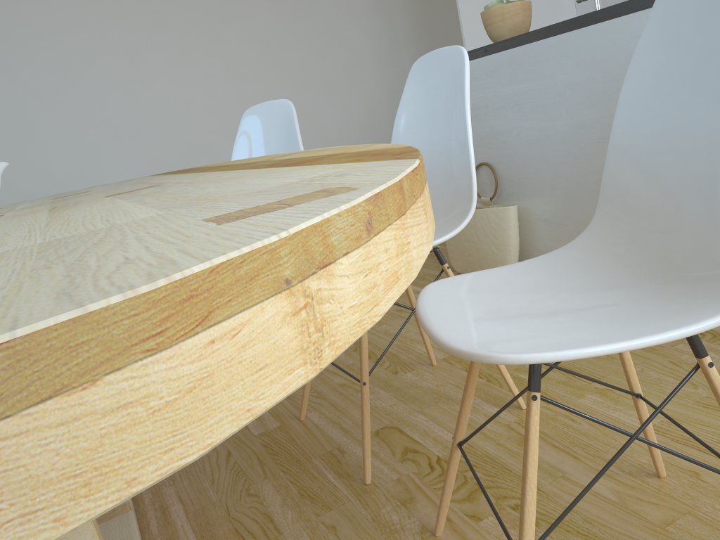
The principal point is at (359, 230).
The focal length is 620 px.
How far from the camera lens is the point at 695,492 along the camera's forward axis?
112cm

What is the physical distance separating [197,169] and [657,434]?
1.21 m

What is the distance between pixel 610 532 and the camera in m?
1.06

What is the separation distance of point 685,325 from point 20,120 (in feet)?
14.1

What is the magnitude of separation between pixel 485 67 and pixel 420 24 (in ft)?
9.86

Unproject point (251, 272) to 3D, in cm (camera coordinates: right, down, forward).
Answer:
(-4, 2, 25)

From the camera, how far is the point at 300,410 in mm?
1705

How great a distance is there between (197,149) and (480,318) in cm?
397

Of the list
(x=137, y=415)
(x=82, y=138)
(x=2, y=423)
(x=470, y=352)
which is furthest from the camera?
(x=82, y=138)

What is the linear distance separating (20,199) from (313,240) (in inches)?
173

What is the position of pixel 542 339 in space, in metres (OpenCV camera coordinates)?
(0.23, 0.13, 0.77)

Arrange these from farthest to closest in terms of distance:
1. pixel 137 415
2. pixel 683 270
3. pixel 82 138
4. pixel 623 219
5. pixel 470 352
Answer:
1. pixel 82 138
2. pixel 623 219
3. pixel 683 270
4. pixel 470 352
5. pixel 137 415

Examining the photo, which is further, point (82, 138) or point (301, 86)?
point (301, 86)

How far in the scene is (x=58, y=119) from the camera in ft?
13.6

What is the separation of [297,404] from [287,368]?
1624 millimetres

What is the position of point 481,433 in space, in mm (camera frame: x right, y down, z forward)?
(285, 476, 1460)

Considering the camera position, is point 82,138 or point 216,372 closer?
point 216,372

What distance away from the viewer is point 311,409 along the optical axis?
1766 mm

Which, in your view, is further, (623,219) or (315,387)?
(315,387)

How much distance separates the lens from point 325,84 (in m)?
4.95

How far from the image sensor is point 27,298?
236 millimetres

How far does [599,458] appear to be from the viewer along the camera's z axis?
1273 mm

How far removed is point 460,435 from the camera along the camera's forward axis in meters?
1.06
